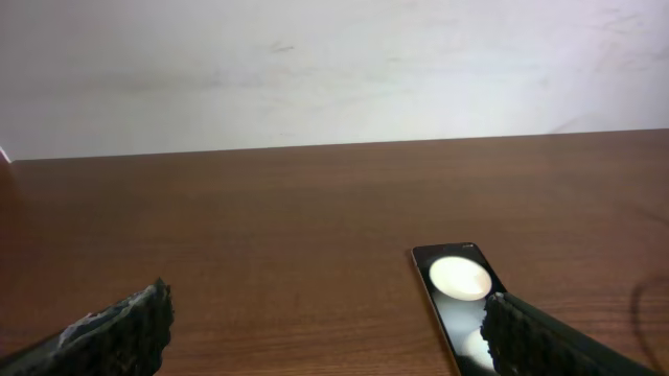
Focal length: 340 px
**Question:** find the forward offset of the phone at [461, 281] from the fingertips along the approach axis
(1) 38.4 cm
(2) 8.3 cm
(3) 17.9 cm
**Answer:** (3)

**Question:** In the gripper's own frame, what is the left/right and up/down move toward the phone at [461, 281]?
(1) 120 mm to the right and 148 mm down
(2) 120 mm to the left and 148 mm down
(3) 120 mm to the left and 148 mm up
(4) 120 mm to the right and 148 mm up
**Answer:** (1)

